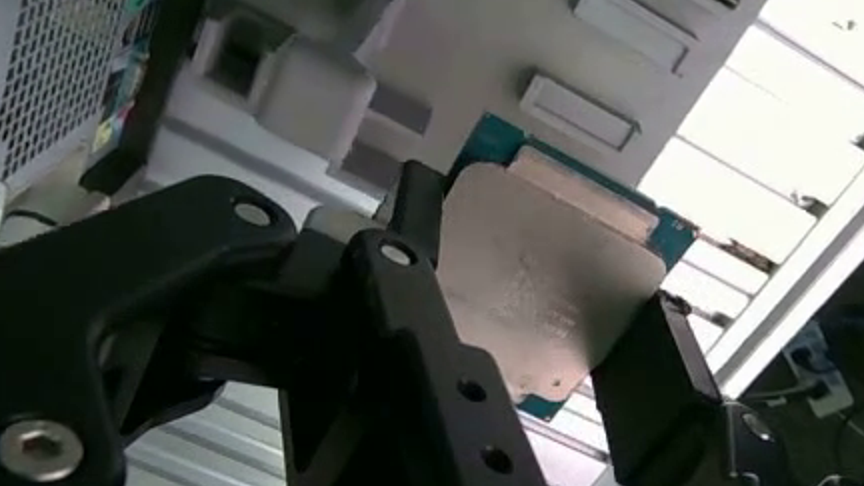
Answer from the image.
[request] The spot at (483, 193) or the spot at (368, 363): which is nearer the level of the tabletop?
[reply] Of the spot at (483, 193) and the spot at (368, 363), the spot at (483, 193) is lower.
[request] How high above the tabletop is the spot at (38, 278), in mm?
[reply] Relative to the tabletop, the height of the spot at (38, 278) is 312mm.
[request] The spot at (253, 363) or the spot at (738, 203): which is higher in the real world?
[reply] The one that's higher is the spot at (253, 363).
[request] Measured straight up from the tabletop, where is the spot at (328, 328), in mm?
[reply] The spot at (328, 328) is 291mm above the tabletop.
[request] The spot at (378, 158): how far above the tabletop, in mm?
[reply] Measured up from the tabletop, the spot at (378, 158) is at 17mm.
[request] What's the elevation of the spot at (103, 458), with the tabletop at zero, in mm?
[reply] Relative to the tabletop, the height of the spot at (103, 458) is 331mm.
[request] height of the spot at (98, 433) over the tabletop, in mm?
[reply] Measured up from the tabletop, the spot at (98, 433) is at 329mm.
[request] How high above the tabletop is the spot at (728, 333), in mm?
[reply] Measured up from the tabletop, the spot at (728, 333) is at 0mm.
